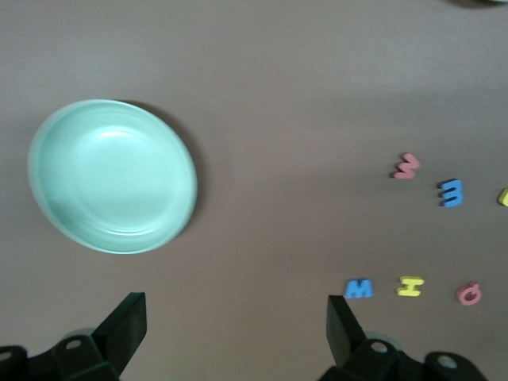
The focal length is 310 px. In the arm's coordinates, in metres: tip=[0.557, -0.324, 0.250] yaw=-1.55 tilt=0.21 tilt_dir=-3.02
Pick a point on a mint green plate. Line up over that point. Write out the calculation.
Mint green plate: pixel (112, 172)
Spot straight below the gripper: (244, 184)
Gap right in the image ≈ -0.171 m
Gap up in the image ≈ 0.022 m
Image right, in the arm's axes = (cos(yaw), sin(yaw)) = (cos(-1.55), sin(-1.55)) = (0.021, -1.000)
Image up, in the arm's axes = (-sin(yaw), cos(yaw)) = (1.000, 0.021)
Move = gap right × image right + gap up × image up = -0.171 × (0.021, -1.000) + 0.022 × (1.000, 0.021) = (0.018, 0.171) m
New position = tip + move = (0.557, -0.324) + (0.018, 0.171) = (0.575, -0.153) m
Length of the move = √(0.018² + 0.171²) = 0.172 m
Lined up before moving (within 0.02 m)? 0.172 ≥ 0.02, so no
